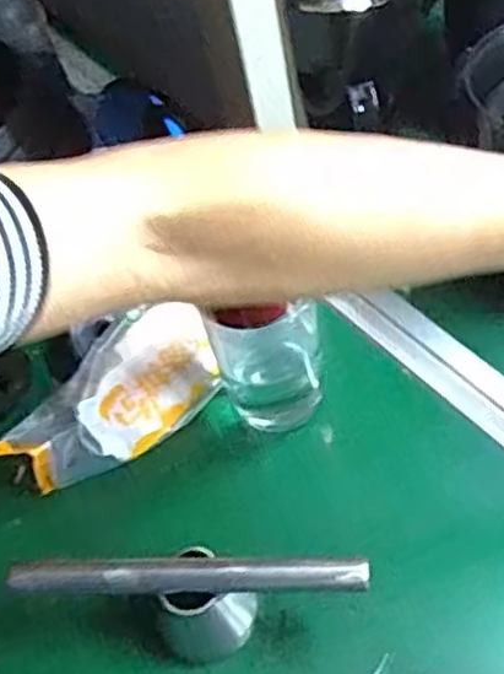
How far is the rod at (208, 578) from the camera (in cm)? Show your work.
Opposite edges: (7, 580), (370, 571)
Actual size ~ 20.1 cm
Apparent size = sqrt((370 - 7)**2 + (580 - 571)**2) = 363 px
Focal length ~ 800 px
Distance = focal length * actual size / apparent size = 800 * 20.1 / 363 = 44.3 cm
